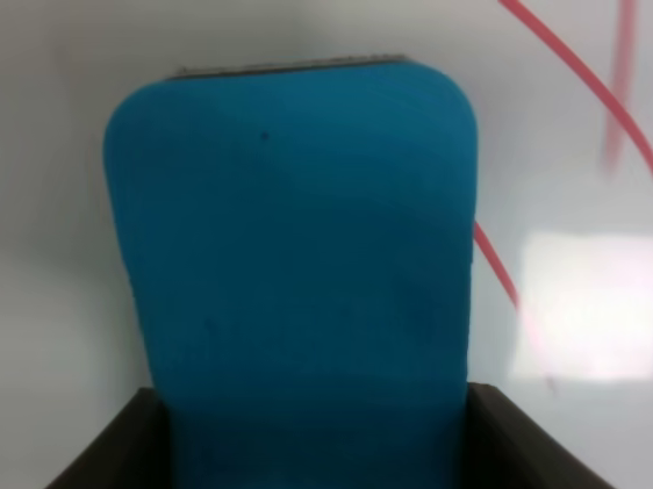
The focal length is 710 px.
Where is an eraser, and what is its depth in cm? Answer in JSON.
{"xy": [299, 302], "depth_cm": 11.1}
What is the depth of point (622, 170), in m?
0.163
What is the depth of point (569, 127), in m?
0.161
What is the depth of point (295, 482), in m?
0.121
